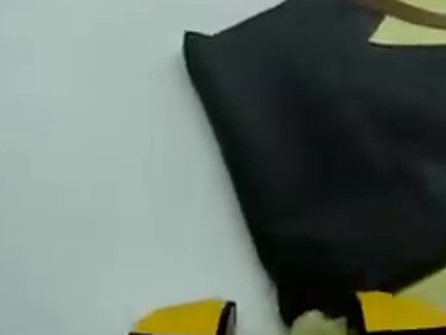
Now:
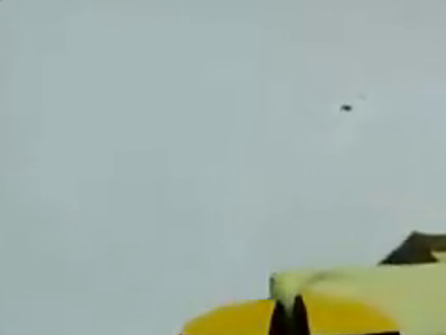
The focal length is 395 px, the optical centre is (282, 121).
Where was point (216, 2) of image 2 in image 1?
out of view
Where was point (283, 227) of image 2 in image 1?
[232, 1]
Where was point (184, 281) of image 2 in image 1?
[128, 48]
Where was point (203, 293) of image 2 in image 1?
[145, 54]
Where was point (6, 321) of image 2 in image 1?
out of view
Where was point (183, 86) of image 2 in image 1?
out of view
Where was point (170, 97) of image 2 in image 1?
out of view
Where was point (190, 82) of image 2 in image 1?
out of view
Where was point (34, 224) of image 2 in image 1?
out of view
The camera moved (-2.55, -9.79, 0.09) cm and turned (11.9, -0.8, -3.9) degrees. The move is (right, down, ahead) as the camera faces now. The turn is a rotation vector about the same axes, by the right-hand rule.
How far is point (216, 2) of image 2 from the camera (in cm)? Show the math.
Same point in image 1: out of view, so can't triangulate
Depth: about 56.8 cm
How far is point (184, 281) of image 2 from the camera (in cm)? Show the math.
Same point in image 1: (128, 48)
Lens distortion: too large to triangulate
Depth: about 21.5 cm
